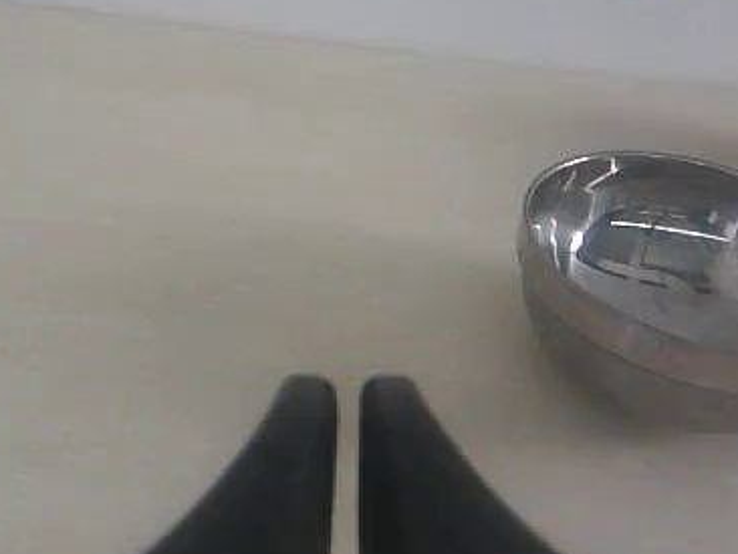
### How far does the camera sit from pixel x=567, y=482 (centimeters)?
I'd say 38.2 cm.

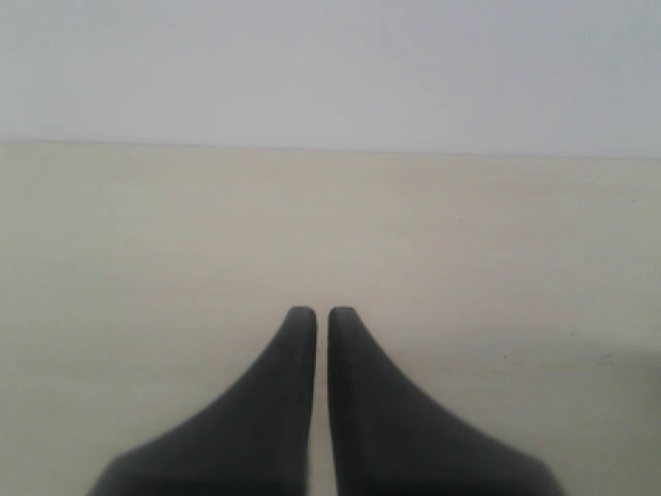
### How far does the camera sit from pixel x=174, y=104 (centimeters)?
I'd say 66.8 cm.

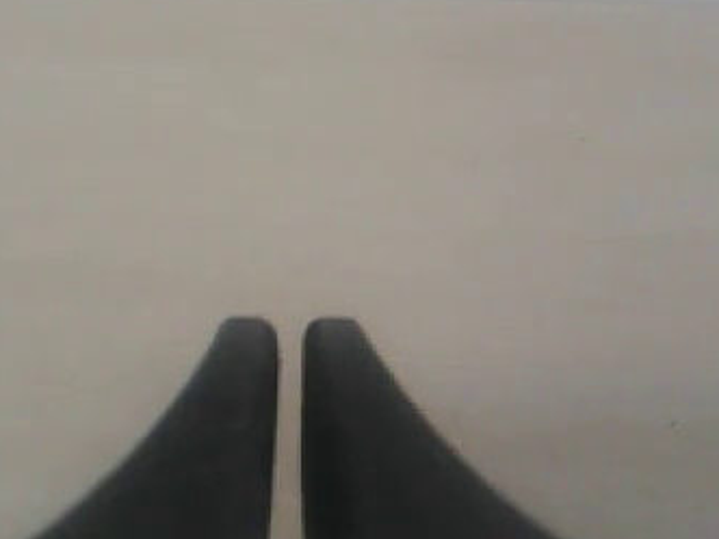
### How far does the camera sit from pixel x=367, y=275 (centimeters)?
I'd say 45.2 cm.

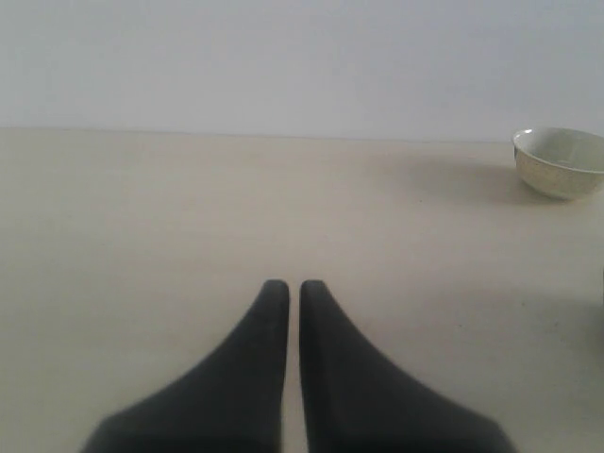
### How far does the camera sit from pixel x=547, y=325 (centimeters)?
I'd say 38.4 cm.

